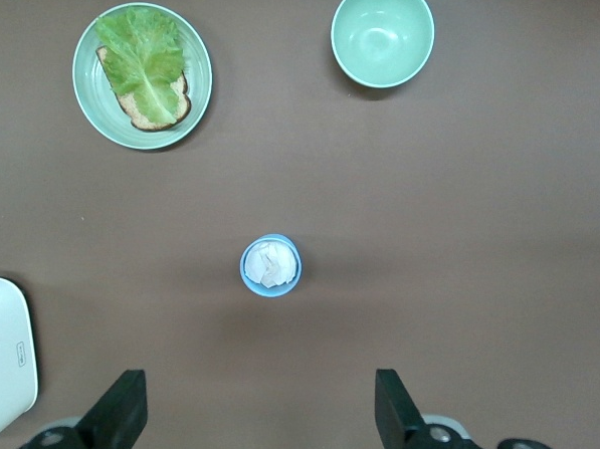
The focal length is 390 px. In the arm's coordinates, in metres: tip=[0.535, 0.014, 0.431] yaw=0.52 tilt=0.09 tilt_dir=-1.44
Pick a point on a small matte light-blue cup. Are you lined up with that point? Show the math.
Small matte light-blue cup: pixel (275, 291)
Spot straight below the gripper: (289, 223)
Offset right in the picture ≈ -0.017 m
Offset up in the picture ≈ -0.077 m
Picture right, in the arm's axes = (cos(yaw), sin(yaw)) = (cos(0.52), sin(0.52)) = (0.868, 0.497)
Picture up, in the arm's axes = (-sin(yaw), cos(yaw)) = (-0.497, 0.868)
Move = offset right * picture right + offset up * picture up = -0.017 * (0.868, 0.497) + (-0.077) * (-0.497, 0.868) = (0.024, -0.075) m
Goal = tip + move = (0.535, 0.014) + (0.024, -0.075) = (0.559, -0.061) m
Distance to move = sqrt(0.024^2 + (-0.075)^2) = 0.079 m
Lined up (within 0.02 m)? 0.079 >= 0.02, so no
